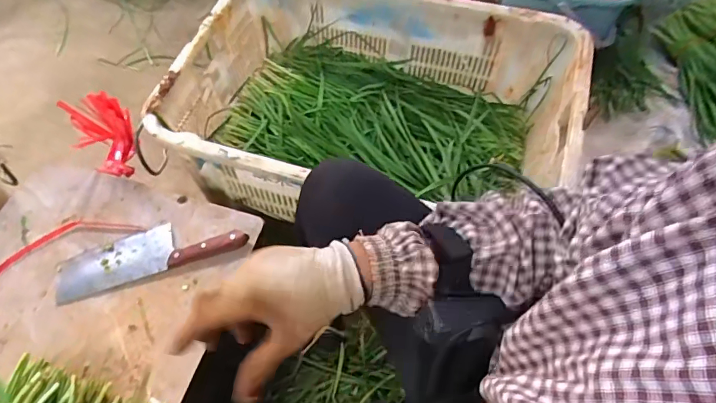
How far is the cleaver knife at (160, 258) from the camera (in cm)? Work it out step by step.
Opposite edges: (54, 293), (242, 231)
Actual size parallel to the image plane ≈ 29.3 cm
Apparent size = √((242 − 54)² + (293 − 231)²) = 198 px
Focal length ≈ 460 px
Distance from the camera = focal length × actual size ÷ apparent size = 460 × 29.3 ÷ 198 = 68.1 cm
